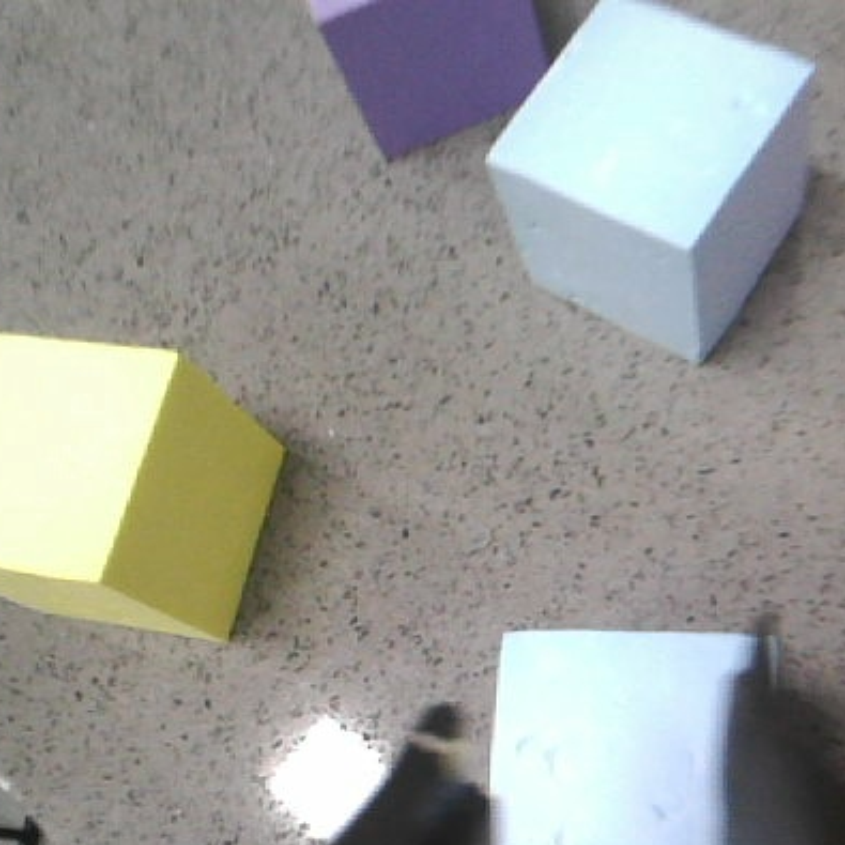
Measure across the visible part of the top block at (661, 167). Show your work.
Actual span ≈ 8.2 cm
Opposite edges: (528, 100), (785, 229)
Apparent span = √((785 - 528)² + (229 - 100)²) = 288 px
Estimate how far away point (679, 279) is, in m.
0.267
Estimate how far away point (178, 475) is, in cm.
26.7
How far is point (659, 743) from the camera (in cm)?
21.0
